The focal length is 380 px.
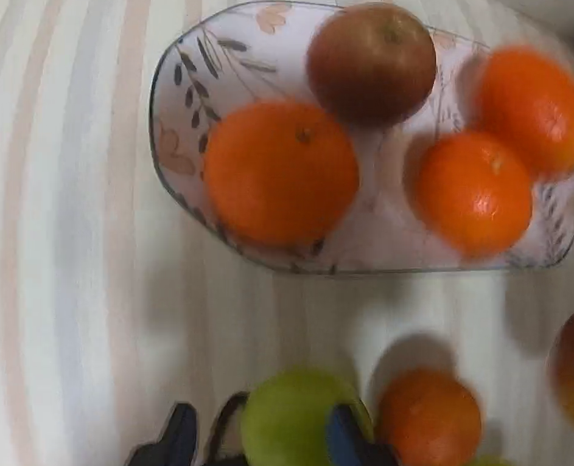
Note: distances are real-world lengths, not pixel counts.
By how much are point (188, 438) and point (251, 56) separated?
198 millimetres

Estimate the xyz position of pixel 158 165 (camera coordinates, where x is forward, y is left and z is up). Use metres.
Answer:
(0.169, 0.060, 0.034)

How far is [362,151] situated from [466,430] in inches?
6.28

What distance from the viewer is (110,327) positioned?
174 mm

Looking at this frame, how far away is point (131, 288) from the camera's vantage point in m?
0.180

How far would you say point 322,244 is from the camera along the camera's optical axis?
191 mm

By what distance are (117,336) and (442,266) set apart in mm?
187

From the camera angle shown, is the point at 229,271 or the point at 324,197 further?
the point at 229,271

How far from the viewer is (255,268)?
194 millimetres

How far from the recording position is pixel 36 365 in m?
0.160

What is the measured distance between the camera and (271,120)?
0.513 ft

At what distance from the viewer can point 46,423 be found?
6.04 inches

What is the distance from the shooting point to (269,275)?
0.639ft

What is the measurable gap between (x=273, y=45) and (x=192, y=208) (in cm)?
11.6

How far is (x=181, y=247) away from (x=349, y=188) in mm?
91

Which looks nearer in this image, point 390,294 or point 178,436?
point 178,436

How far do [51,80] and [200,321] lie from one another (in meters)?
0.189

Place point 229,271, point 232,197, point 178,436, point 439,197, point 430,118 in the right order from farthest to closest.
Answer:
1. point 430,118
2. point 229,271
3. point 439,197
4. point 232,197
5. point 178,436

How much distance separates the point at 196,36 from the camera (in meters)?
0.188

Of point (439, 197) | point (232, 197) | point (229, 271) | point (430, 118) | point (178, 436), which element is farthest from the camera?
point (430, 118)

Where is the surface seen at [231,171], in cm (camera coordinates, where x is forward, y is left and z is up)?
(14.6, 2.2, 2.5)

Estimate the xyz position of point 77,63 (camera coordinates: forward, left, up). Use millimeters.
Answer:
(205, 134, 122)

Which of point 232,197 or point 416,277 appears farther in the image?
point 416,277
